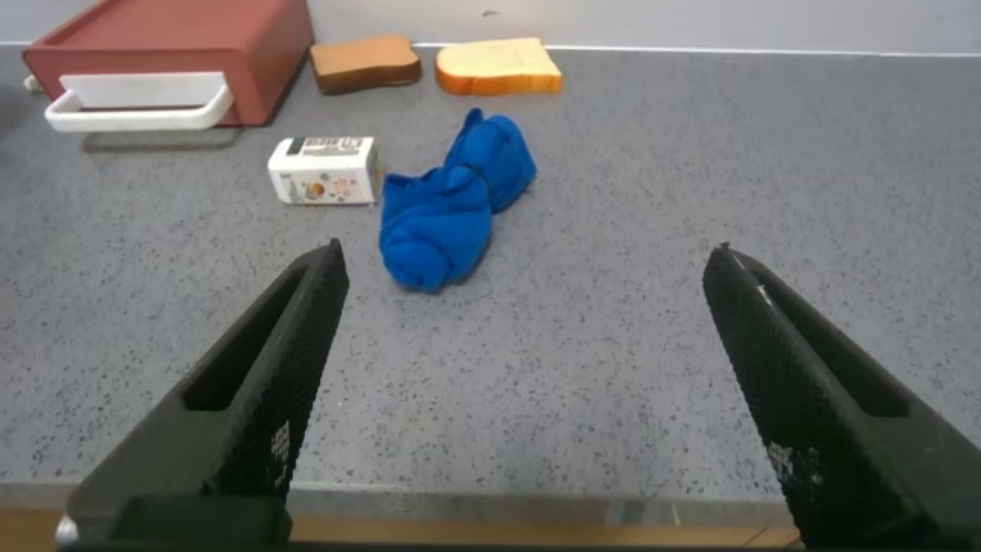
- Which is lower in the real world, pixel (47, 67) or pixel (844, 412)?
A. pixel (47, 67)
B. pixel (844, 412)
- A
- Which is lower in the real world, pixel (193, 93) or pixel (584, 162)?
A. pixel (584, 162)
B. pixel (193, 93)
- A
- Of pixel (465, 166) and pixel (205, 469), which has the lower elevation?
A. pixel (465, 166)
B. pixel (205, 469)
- A
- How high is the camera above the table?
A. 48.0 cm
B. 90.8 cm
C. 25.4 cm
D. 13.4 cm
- C
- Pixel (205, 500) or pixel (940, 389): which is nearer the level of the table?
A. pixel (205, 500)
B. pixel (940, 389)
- B
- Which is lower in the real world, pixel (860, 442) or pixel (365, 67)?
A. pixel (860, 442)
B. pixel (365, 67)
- B
